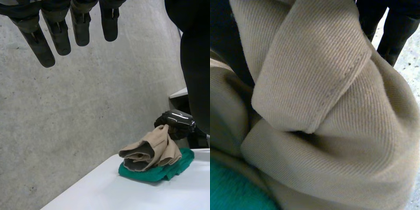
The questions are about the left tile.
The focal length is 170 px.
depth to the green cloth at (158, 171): 49 cm
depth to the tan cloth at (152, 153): 52 cm
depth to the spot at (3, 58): 60 cm
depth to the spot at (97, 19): 104 cm
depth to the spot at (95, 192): 57 cm
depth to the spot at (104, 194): 54 cm
